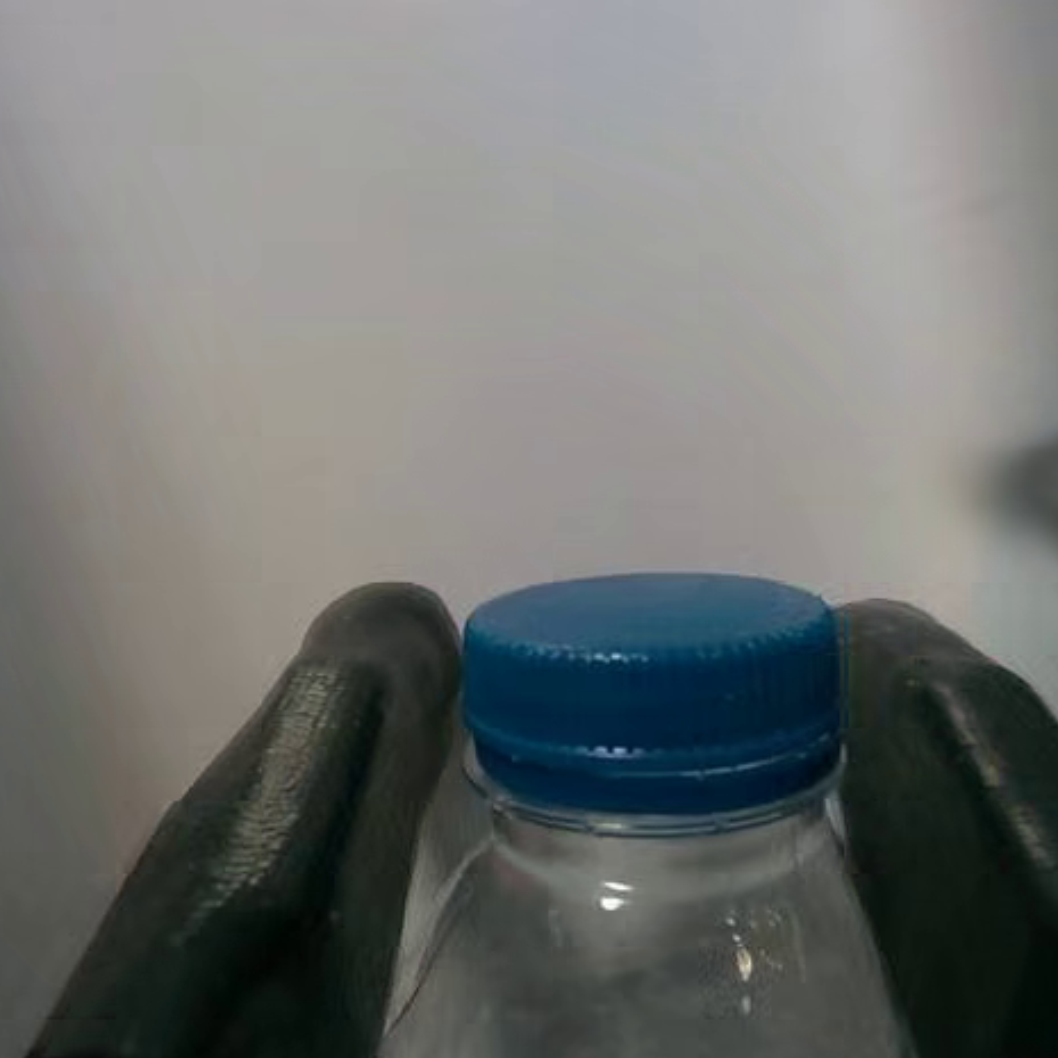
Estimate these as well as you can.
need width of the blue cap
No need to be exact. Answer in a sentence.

The blue cap has a width of 3 centimeters.

